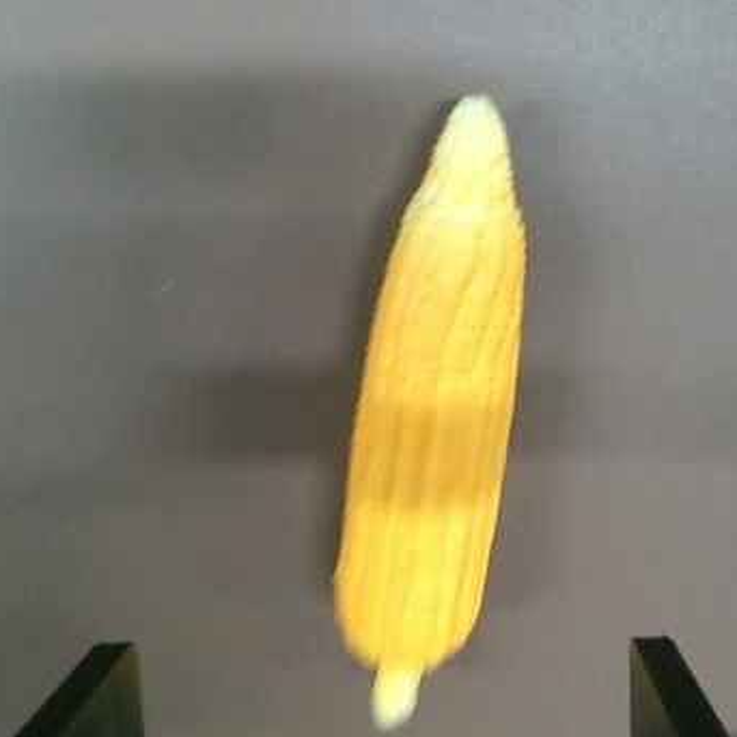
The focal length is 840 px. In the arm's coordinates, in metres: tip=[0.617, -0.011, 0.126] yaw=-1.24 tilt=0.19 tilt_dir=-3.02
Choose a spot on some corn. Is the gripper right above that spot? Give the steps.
Corn: at (434, 408)
Going straight down, the gripper lands at: (413, 469)
Error right in the image ~ 0.006 m
Error up in the image ~ 0.018 m
Image right, in the arm's axes = (cos(yaw), sin(yaw)) = (cos(-1.24), sin(-1.24)) = (0.325, -0.946)
Image up, in the arm's axes = (-sin(yaw), cos(yaw)) = (0.946, 0.325)
Move = error right * image right + error up * image up = 0.006 * (0.325, -0.946) + 0.018 * (0.946, 0.325) = (0.019, 0.000) m
New position = tip + move = (0.617, -0.011) + (0.019, 0.000) = (0.636, -0.011) m
Length of the move = sqrt(0.019**2 + 0.000**2) = 0.019 m
Lined up (within 0.02 m)? 0.019 < 0.02, so yes
